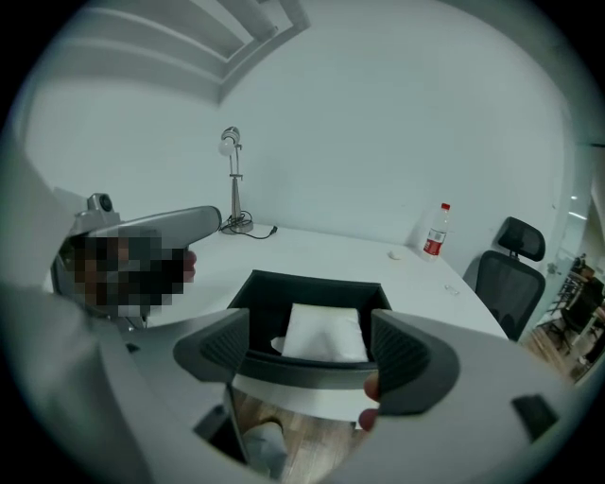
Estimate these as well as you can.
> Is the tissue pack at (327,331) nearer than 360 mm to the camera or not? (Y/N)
Y
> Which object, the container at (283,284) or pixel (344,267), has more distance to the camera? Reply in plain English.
Of the container at (283,284) and pixel (344,267), the more distant from the viewpoint is pixel (344,267).
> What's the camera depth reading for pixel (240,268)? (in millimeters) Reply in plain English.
The distance from the camera to pixel (240,268) is 388 mm.
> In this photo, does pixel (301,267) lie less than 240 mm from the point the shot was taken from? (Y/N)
N
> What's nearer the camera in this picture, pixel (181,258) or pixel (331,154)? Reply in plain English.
Of pixel (181,258) and pixel (331,154), the shallower in depth is pixel (181,258).
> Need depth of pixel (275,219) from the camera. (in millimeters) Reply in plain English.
Pixel (275,219) has a depth from the camera of 715 mm.
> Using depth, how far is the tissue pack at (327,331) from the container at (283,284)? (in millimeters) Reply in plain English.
The Euclidean distance from the tissue pack at (327,331) to the container at (283,284) measures 93 mm.
